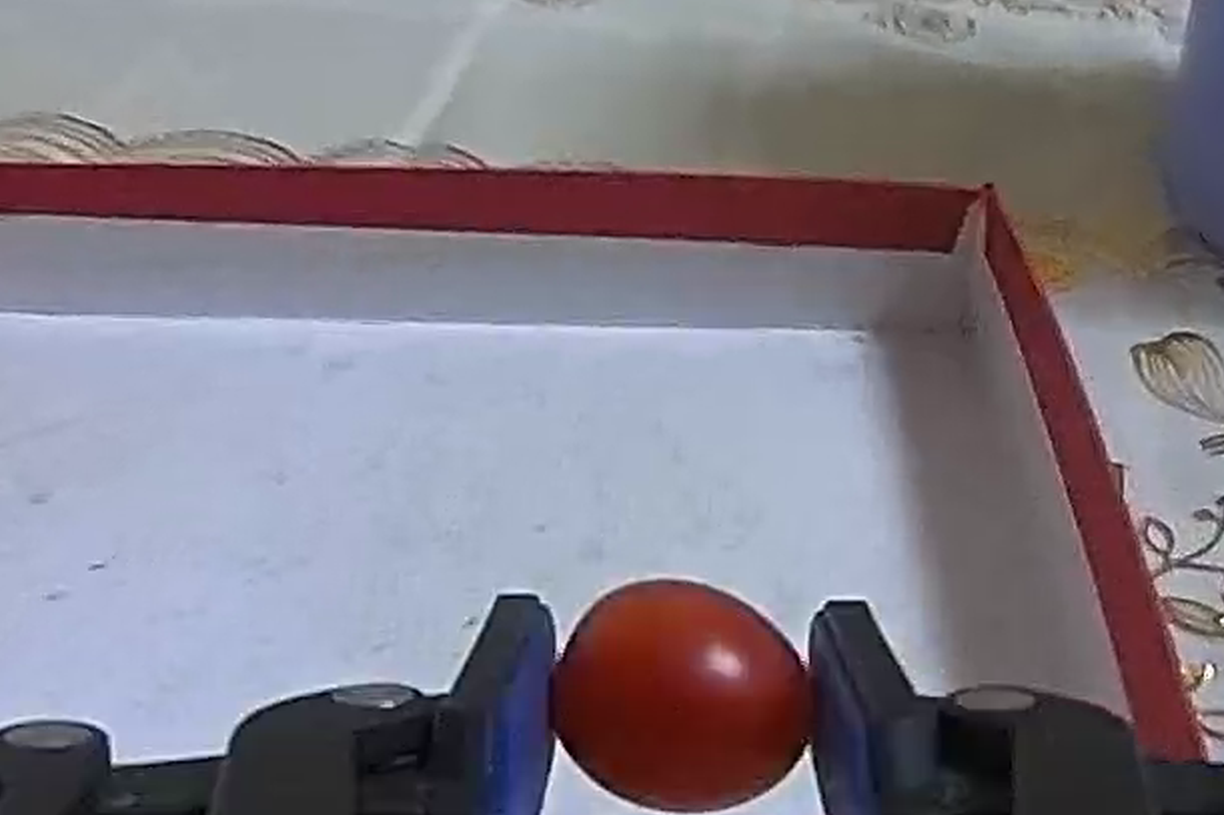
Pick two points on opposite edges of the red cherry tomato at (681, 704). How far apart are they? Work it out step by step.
True size: about 2.1 cm
Edges: (642, 803), (726, 593)
Size in the image = sqrt((726 - 642)^2 + (803 - 593)^2) = 226 px
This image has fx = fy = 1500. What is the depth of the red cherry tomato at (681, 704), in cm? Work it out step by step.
Distance = focal length * true size / size in the image = 1500 * 2.1 / 226 = 13.9 cm
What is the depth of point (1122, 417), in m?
0.292
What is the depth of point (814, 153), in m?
0.387
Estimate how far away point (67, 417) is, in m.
0.279
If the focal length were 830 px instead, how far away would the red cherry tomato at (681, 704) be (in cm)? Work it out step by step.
Distance = focal length * true size / size in the image = 830 * 2.1 / 226 = 7.7 cm
